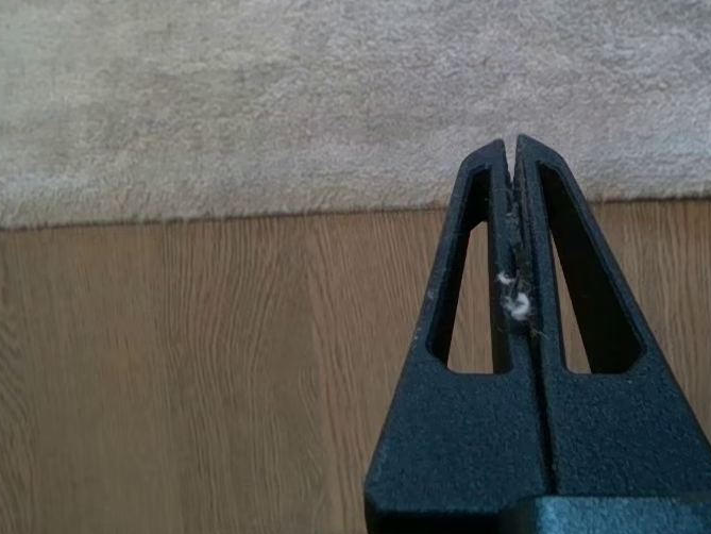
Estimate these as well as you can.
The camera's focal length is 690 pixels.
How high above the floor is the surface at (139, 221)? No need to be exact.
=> 0mm
